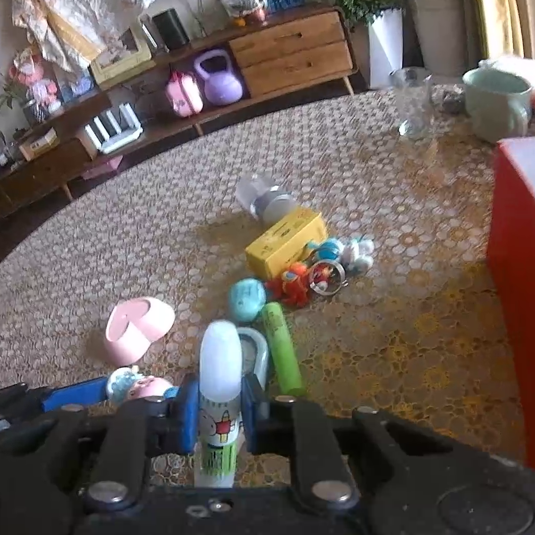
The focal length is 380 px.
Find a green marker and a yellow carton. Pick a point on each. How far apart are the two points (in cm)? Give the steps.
Green marker: pixel (275, 328), depth ≈ 28.2 cm
Yellow carton: pixel (281, 245), depth ≈ 31.6 cm
Offset across the image ≈ 6.7 cm
Depth offset = 31.6 − 28.2 = 3.4 cm
Distance = √(offset across the image² + depth offset²) = √(6.7² + 3.4²) = 7.5 cm
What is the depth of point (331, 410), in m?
0.239
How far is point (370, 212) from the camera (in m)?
0.349
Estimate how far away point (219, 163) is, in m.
0.527
